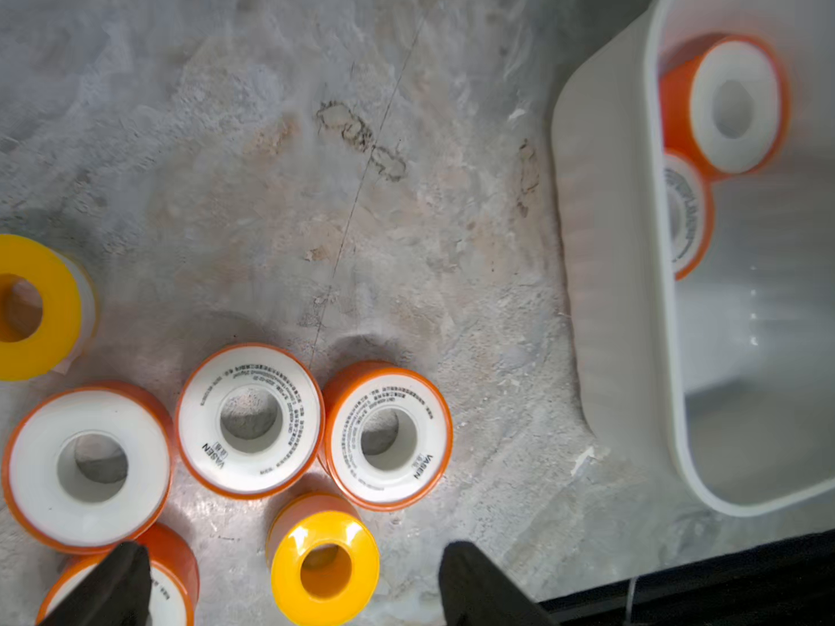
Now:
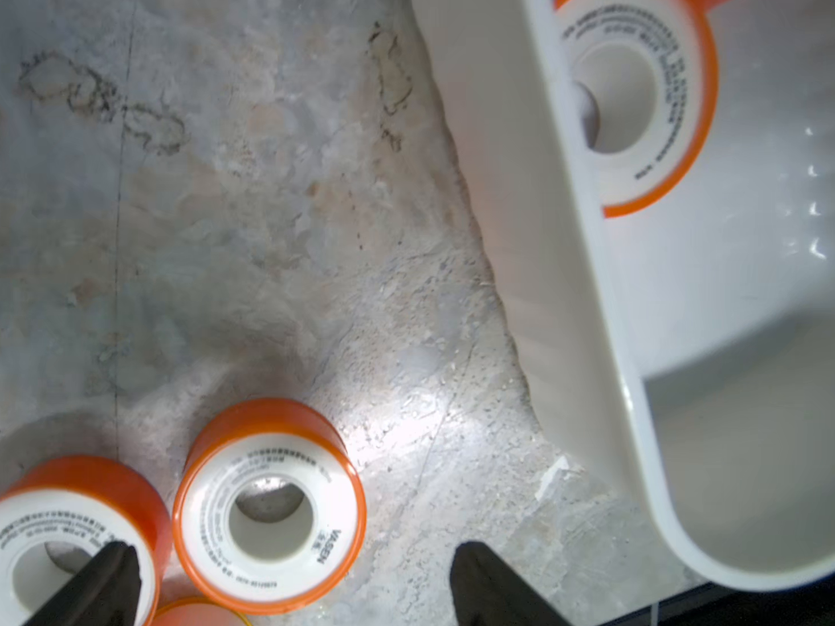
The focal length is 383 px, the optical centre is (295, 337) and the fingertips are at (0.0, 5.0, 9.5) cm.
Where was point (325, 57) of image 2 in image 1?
[494, 150]
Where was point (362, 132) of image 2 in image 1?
[506, 199]
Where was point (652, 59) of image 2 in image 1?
[681, 201]
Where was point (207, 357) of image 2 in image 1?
[383, 318]
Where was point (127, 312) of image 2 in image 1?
[341, 274]
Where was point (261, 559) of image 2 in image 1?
[377, 468]
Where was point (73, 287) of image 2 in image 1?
[312, 248]
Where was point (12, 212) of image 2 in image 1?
[288, 189]
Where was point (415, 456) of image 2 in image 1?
[499, 423]
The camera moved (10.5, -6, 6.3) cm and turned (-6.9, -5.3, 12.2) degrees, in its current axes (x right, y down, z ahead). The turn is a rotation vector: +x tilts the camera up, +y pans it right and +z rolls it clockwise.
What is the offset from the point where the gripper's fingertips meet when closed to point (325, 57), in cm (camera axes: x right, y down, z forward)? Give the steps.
Match in image 1: (494, 150)
Lens distortion: small
Without the rotation = (494, 150) rotated by (6.9, 5.3, -12.2) degrees = (503, 29)
Disparity in x = 503 - 325 = 178 px
Pixels from centre = 503 - 295 = 208 px
Depth = (focal length · move right - pixels from centre · move ahead) / disparity = (383 · 10.5 - 208 · 6.3) / 178 = (4021.5 - 1310.4) / 178 = 2711.1 / 178 = 15.2 cm
Right of the camera ≈ 1.2 cm
Down from the camera ≈ -10.4 cm
Offset = (right, down, depth) - fingertips = (1.2, -10.4, 15.2) - (0.0, 5.0, 9.5) = (1.2, -15.4, 5.7) cm
Is that point where the fingertips would close? no
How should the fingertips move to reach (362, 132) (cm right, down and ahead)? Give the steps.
Match in image 1: (506, 199)
Lens distortion: small
Without the rotation = (506, 199) rotated by (6.9, 5.3, -12.2) degrees = (526, 83)
Disparity in x = 526 - 362 = 164 px
Pixels from centre = 526 - 295 = 231 px
Depth = (focal length · move right - pixels from centre · move ahead) / disparity = (383 · 10.5 - 231 · 6.3) / 164 = (4021.5 - 1455.3) / 164 = 2566.2 / 164 = 15.6 cm
Right of the camera ≈ 2.7 cm
Down from the camera ≈ -7.9 cm
Offset = (right, down, depth) - fingertips = (2.7, -7.9, 15.6) - (0.0, 5.0, 9.5) = (2.7, -12.9, 6.1) cm
Is that point where the fingertips would close? no
